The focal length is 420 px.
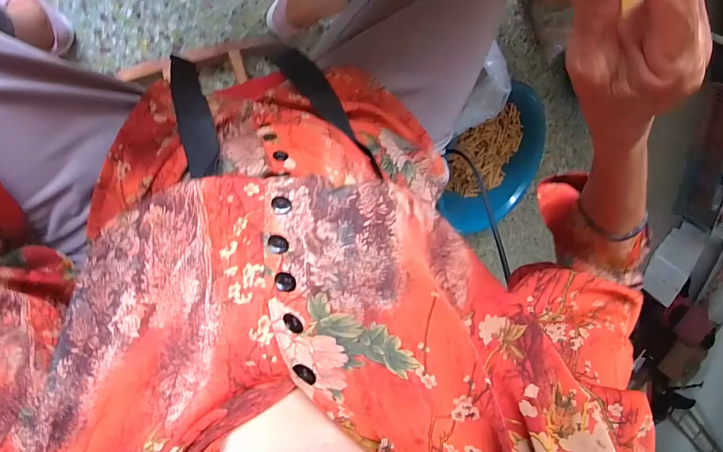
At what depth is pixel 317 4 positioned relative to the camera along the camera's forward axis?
0.637m

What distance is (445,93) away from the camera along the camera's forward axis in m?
0.441

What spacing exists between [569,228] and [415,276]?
0.160 meters

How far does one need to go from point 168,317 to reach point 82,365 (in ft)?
0.196

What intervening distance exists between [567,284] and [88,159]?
0.396 meters

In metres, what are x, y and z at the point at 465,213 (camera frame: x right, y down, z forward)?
(0.357, -0.032, 1.414)

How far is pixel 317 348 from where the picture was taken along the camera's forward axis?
0.204 m

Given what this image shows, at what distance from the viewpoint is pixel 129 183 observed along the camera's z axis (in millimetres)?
309

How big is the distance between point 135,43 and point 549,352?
75.6 centimetres

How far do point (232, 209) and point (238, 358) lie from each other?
3.94 inches

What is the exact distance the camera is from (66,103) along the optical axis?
26.3 cm

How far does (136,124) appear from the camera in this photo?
1.024ft

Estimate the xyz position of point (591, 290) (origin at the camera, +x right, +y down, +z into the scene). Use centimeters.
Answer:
(18.9, 5.9, 30.4)

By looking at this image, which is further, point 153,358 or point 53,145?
point 53,145

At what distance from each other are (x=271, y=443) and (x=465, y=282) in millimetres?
168

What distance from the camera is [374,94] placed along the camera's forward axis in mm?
412

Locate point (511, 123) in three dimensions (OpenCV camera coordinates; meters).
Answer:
(0.448, -0.273, 1.152)

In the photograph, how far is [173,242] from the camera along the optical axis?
0.250m

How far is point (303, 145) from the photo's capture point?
0.340 meters
